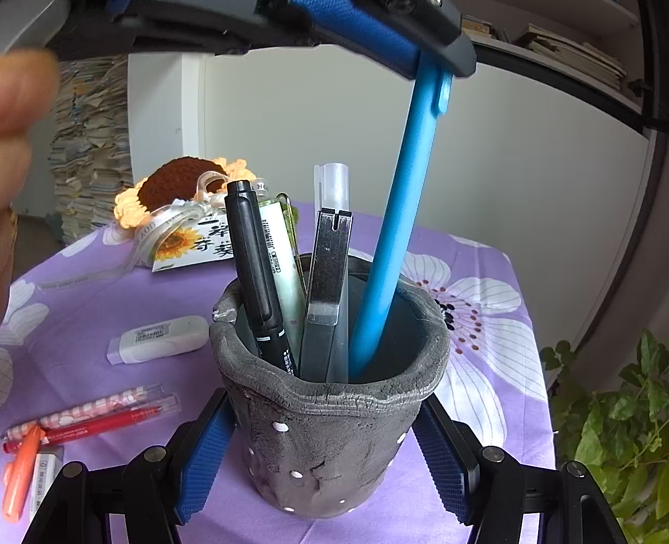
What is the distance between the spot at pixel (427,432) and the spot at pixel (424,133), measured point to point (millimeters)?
It's about 96 mm.

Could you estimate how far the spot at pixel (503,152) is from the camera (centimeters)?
I'd say 51.9 cm.

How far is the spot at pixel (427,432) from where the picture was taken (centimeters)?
The depth is 8.9 cm.

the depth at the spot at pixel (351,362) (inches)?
Estimated at 4.2 in.

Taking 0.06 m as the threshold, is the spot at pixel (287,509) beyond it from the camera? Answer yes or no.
yes

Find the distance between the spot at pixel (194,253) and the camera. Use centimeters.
26.6 cm from the camera.

